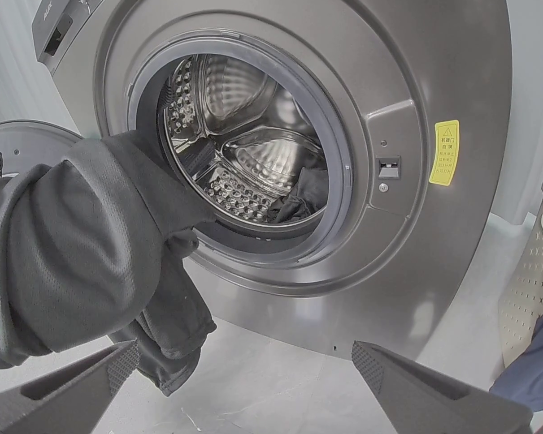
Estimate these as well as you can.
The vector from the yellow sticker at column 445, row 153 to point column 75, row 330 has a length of 11.7 inches.
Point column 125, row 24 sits 7.4 inches from the camera.
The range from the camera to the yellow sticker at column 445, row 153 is 6.4 inches.
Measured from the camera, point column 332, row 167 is 8.5 inches away.
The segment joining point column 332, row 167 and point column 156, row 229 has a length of 6.4 inches.
